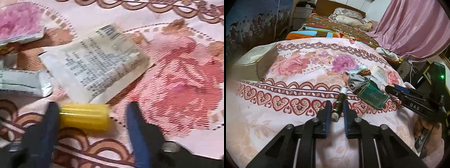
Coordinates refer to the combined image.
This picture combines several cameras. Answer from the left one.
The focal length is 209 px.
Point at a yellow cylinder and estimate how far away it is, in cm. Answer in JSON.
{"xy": [84, 116], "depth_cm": 11.5}
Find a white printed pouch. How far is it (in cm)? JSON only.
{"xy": [95, 61], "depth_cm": 14.8}
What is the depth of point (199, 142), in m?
0.104
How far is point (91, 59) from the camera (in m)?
0.149
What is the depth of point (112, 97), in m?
0.136
